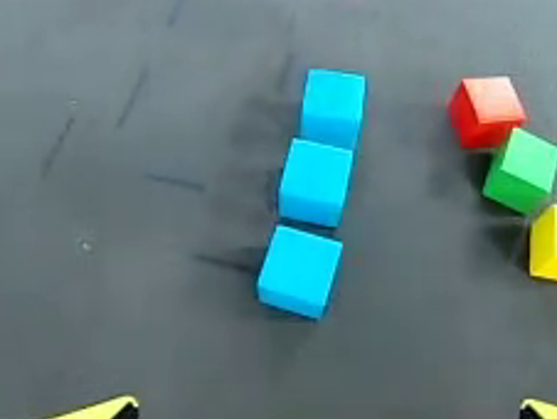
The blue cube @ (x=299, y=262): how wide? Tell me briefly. Somewhere near 3.0 cm.
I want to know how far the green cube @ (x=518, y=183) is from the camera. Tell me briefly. Maybe 25.5 cm.
